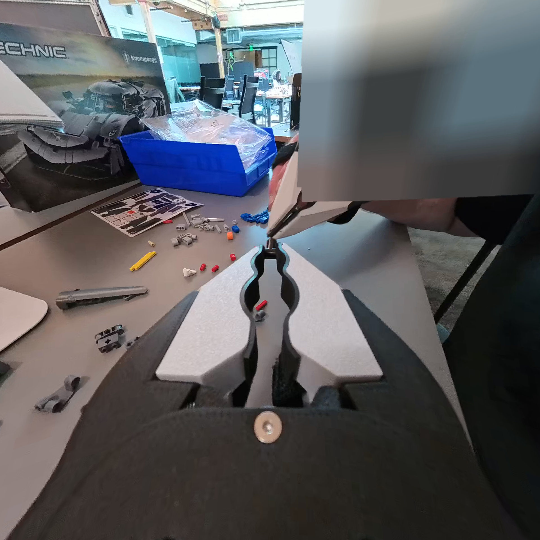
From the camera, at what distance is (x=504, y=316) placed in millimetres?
187

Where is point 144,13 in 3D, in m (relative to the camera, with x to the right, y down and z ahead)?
(-2.748, -5.642, 4.981)

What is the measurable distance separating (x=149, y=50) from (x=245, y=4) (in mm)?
6976

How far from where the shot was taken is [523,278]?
18.6 cm

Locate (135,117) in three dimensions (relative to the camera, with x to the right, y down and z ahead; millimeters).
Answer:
(-314, -359, 531)

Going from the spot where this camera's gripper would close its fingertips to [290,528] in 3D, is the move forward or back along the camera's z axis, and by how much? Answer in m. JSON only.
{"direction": "back", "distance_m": 0.115}

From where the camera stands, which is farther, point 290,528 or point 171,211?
point 171,211

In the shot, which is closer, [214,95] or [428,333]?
[428,333]

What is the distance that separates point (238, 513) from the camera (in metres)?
0.038

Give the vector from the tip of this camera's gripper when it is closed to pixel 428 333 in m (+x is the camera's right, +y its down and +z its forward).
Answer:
(0.155, 0.077, 0.069)

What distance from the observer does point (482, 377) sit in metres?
0.179

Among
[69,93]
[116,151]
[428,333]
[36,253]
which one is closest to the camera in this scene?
[428,333]

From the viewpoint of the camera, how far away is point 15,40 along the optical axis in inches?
13.80

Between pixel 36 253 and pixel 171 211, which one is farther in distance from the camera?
pixel 171 211

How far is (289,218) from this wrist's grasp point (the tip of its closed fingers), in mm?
29

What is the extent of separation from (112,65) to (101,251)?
1.370ft

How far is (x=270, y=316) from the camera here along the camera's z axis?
23.9cm

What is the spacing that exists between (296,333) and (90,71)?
0.647 meters

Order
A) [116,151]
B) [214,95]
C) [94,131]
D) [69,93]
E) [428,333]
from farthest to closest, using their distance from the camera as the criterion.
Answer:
[214,95] → [116,151] → [94,131] → [69,93] → [428,333]

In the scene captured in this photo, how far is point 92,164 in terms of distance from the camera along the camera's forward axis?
48.7cm

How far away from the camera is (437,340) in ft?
0.702

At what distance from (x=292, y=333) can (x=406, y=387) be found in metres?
0.034

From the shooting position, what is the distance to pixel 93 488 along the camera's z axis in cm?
4.1

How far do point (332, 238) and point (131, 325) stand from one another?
0.290 meters

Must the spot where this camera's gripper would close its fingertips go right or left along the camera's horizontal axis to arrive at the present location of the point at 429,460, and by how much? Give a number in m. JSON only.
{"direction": "right", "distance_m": 0.031}

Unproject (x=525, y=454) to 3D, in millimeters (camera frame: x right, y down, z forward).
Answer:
(154, 111, 136)

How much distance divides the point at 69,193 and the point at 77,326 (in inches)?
15.40
